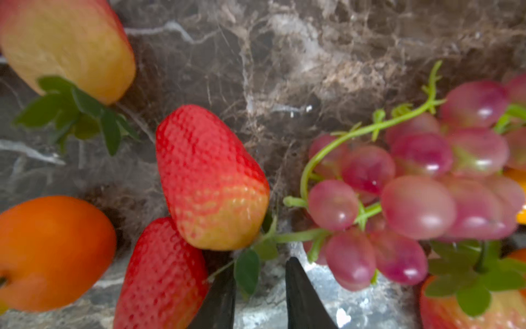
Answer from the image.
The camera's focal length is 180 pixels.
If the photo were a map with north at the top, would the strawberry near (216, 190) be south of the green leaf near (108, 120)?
yes
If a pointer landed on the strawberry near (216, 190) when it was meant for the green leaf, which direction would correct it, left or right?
left
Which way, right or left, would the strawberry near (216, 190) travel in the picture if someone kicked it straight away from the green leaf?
right
